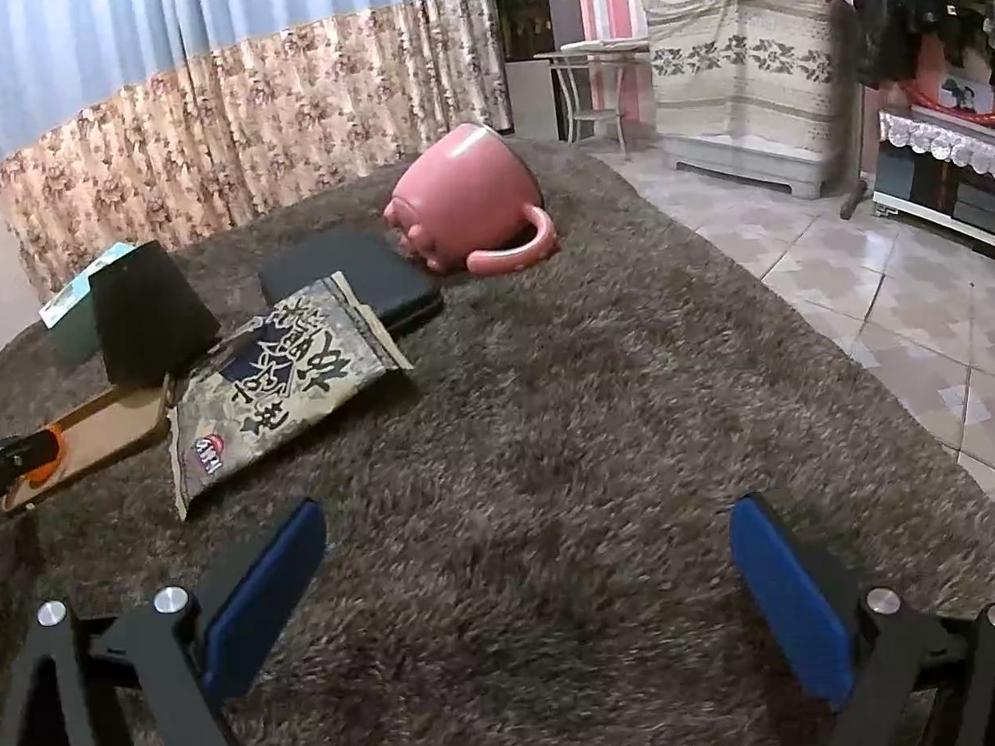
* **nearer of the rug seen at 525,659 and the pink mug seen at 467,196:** The rug
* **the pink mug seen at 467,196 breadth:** 8 cm
